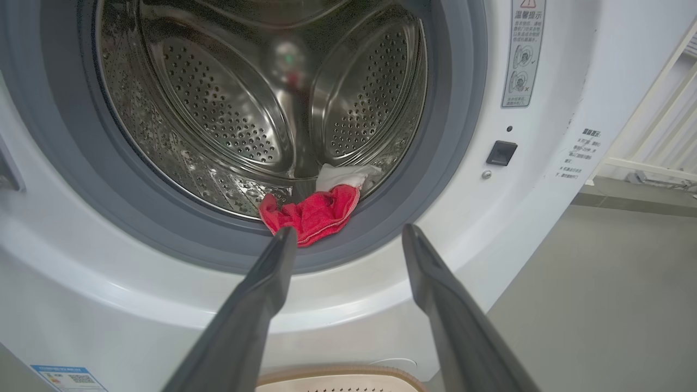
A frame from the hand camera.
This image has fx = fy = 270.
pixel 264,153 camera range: 56.9 cm
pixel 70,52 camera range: 17.1 cm
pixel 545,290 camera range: 71.6 cm
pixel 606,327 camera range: 63.3 cm
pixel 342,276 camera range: 29.6 cm
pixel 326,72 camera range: 49.3 cm
